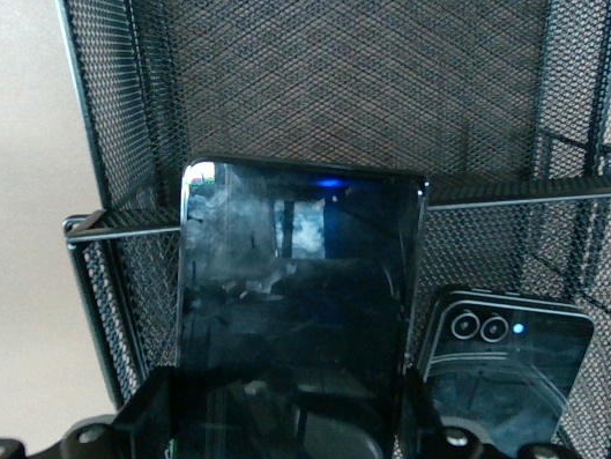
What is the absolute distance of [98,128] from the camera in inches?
6.65

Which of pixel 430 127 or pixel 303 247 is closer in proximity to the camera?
pixel 303 247

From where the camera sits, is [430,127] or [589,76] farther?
[430,127]

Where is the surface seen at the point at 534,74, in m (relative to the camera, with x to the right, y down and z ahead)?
(0.151, -0.102, 0.287)

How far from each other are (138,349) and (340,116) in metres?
0.185

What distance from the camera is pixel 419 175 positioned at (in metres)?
0.131

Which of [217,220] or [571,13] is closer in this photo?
[217,220]

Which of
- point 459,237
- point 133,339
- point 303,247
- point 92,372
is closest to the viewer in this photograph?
point 303,247

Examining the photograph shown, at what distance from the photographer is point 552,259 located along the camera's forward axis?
0.289 metres

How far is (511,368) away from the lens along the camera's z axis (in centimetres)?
19.4

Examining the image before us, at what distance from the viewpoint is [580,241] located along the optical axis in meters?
0.257

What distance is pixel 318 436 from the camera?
144 millimetres

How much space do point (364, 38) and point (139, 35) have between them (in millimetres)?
133

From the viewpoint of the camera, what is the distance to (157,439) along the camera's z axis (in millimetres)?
138

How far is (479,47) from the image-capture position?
11.01 inches

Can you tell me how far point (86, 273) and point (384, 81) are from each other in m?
0.209

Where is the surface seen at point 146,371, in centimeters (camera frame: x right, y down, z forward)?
(-7.0, 6.3, 20.0)

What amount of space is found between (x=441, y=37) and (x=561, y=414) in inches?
8.75

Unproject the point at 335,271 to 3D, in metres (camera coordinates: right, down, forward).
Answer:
(0.009, 0.013, 0.136)

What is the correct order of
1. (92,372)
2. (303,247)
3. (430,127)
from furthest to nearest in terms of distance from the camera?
1. (92,372)
2. (430,127)
3. (303,247)

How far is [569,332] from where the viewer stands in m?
0.190

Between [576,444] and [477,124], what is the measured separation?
21.2 centimetres

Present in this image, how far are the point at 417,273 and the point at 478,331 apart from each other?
7.3 centimetres
